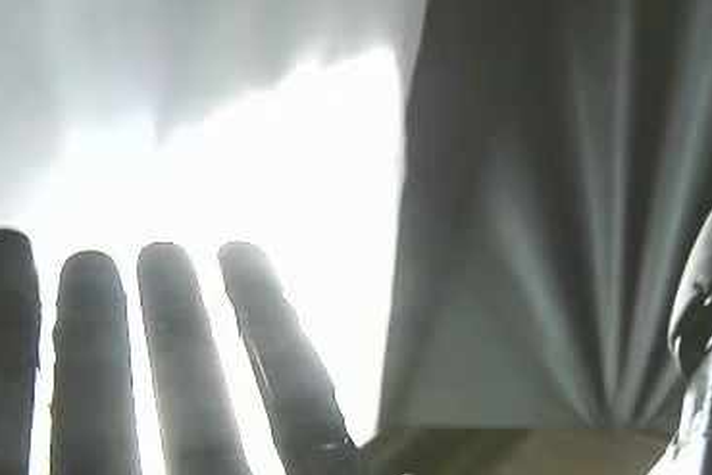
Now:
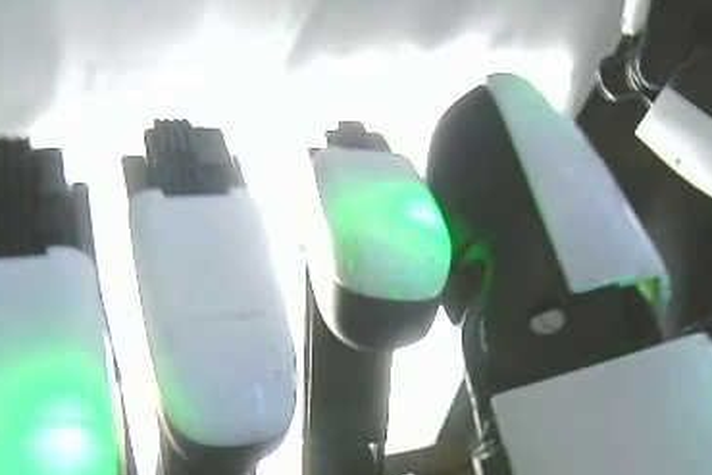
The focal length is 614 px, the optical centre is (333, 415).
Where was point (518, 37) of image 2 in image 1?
[342, 48]
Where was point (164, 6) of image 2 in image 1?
[27, 130]
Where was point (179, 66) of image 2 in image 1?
[58, 183]
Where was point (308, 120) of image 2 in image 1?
[187, 188]
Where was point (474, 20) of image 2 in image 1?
[305, 44]
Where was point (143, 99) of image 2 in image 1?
[31, 227]
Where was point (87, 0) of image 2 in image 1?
out of view
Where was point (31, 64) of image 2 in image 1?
out of view
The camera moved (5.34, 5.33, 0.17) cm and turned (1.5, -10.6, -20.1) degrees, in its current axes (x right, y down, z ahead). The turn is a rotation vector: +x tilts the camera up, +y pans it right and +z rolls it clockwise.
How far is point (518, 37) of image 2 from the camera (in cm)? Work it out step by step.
In image 1: (342, 48)
Lens distortion: too large to triangulate
Estimated depth ≈ 50.6 cm
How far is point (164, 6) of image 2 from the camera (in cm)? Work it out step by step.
In image 1: (27, 130)
Lens distortion: too large to triangulate
Estimated depth ≈ 33.4 cm
